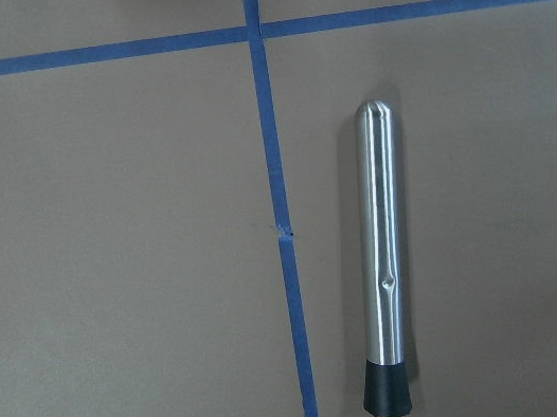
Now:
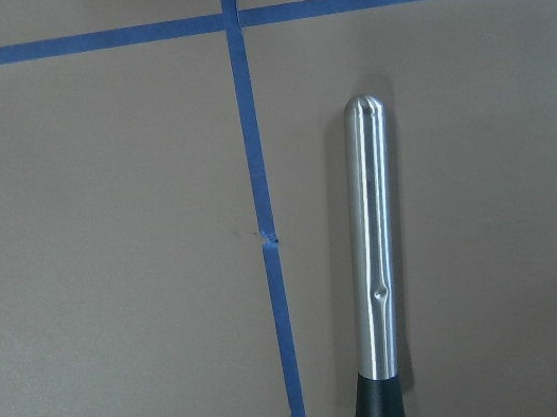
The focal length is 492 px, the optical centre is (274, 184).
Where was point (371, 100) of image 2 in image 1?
[380, 104]
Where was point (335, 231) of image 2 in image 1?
[345, 225]
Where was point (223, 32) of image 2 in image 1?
[247, 42]
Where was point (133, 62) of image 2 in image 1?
[165, 68]
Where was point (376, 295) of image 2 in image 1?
[384, 285]
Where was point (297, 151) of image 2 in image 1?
[311, 151]
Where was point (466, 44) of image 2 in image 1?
[466, 57]
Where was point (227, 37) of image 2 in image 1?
[250, 47]
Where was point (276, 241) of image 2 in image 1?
[291, 234]
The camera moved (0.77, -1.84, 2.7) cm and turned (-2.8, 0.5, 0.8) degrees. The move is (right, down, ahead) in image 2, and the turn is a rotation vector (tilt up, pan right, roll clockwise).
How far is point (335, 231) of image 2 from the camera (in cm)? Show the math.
Same point in image 1: (345, 225)
Lens distortion: small
Without the rotation = (345, 225) rotated by (2.8, -0.5, -0.8) degrees = (341, 200)
Parallax in y = 200 − 231 = -31 px
Pixels from centre = 200 − 184 = 16 px
Depth = (focal length × move down − pixels from centre × move ahead) ÷ parallax = (492 × (-1.84) − 16 × 2.7) ÷ (-31) = (-905.28 − 43.2) ÷ (-31) = -948.48 ÷ (-31) = 30.6 cm
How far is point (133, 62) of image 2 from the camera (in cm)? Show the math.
Same point in image 1: (165, 68)
Lens distortion: small
Without the rotation = (165, 68) rotated by (2.8, -0.5, -0.8) degrees = (157, 44)
Parallax in x = 157 − 133 = 24 px
Pixels from centre = 157 − 274 = -117 px
Depth = (focal length × move right − pixels from centre × move ahead) ÷ parallax = (492 × 0.77 − (-117) × 2.7) ÷ 24 = (378.84 − (-315.9)) ÷ 24 = 694.74 ÷ 24 = 28.9 cm
